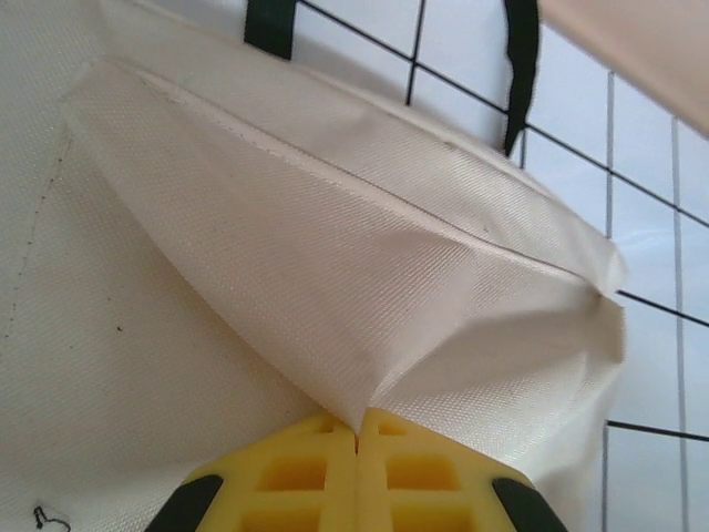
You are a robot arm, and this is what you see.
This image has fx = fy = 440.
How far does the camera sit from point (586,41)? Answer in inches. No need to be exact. Roughly 15 in.
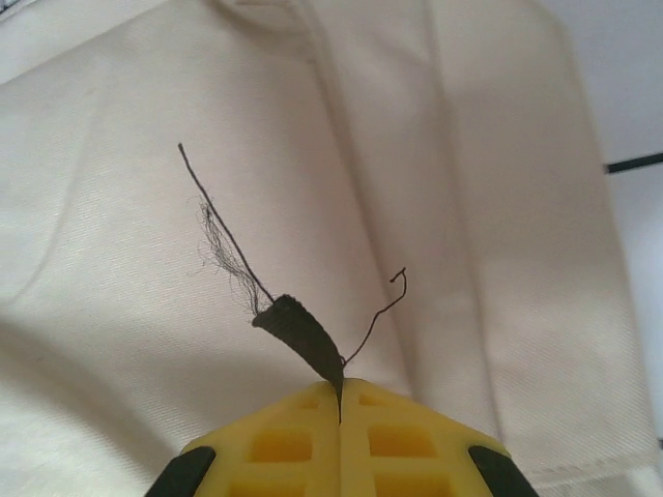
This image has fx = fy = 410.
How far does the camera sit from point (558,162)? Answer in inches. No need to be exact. Roughly 6 in.
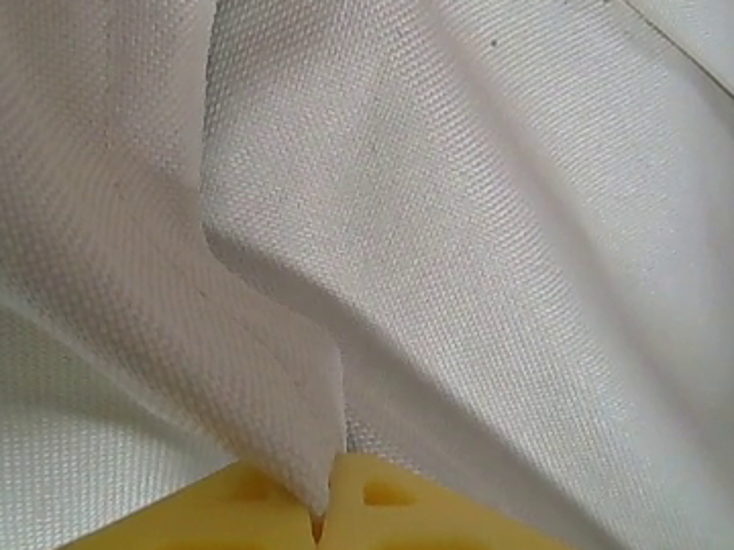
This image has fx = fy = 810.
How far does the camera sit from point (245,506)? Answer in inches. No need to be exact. Roughly 3 in.
